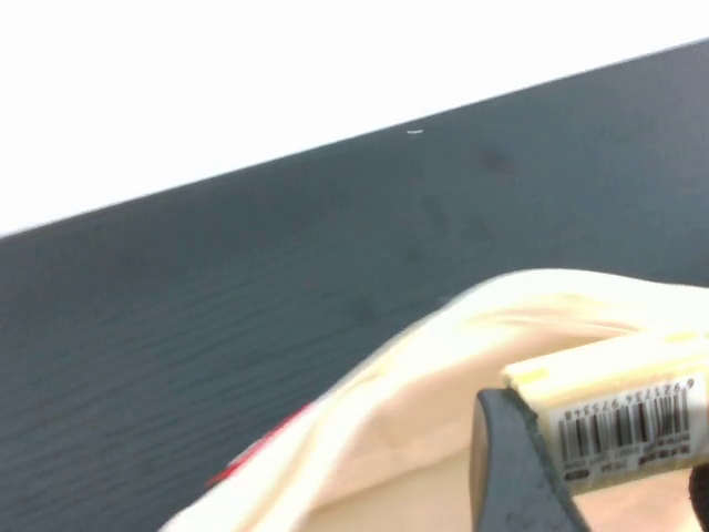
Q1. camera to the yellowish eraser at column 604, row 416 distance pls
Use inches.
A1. 4.0 inches.

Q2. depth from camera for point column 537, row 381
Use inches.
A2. 4.2 inches.

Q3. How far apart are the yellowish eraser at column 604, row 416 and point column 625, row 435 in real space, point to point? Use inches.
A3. 0.2 inches.

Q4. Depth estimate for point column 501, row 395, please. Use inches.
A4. 4.3 inches.

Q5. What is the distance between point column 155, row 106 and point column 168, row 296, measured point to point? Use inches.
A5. 3.5 inches.

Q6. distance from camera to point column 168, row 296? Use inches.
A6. 9.6 inches.

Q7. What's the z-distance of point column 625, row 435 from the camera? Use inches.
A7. 4.1 inches.

